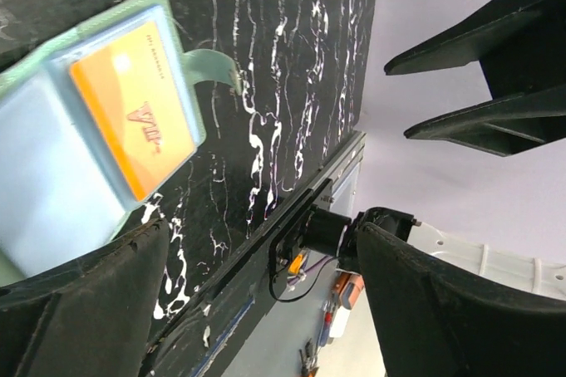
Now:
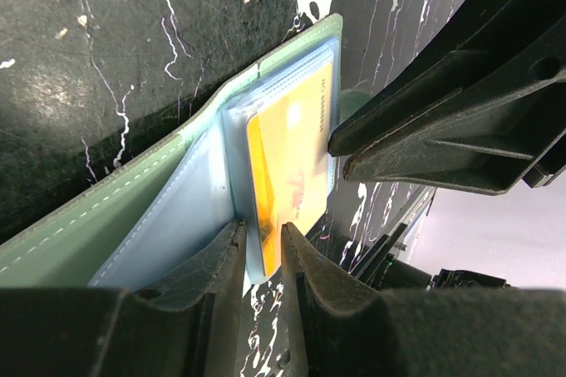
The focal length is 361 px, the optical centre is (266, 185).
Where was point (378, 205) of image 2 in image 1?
[284, 157]
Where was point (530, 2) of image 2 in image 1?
out of view
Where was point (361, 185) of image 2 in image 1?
[253, 136]
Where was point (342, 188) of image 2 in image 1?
[225, 136]
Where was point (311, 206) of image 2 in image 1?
[174, 143]
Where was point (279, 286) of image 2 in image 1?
[174, 219]
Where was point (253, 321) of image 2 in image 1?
hidden
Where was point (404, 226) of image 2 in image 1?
[329, 180]
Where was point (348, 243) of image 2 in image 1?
[254, 190]
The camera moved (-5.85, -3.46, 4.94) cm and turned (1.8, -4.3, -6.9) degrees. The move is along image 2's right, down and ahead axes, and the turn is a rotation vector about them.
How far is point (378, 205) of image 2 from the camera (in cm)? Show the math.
Same point in image 1: (284, 157)
Lens distortion: small
Corrected for the turn = (284, 157) rotated by (-1.8, 4.3, 6.9) degrees = (314, 172)
Parallax in x = 314 - 378 = -64 px
Pixels from centre = 314 - 266 = 48 px
Depth = (focal length * move right - pixels from centre * move ahead) / parallax = (361 * (-5.85) - 48 * 4.94) / (-64) = (-2111.85 - 237.12) / (-64) = -2348.97 / (-64) = 36.7 cm
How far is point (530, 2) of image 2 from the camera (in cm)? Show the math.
Same point in image 1: out of view, so can't triangulate
Estimated depth: about 14.0 cm
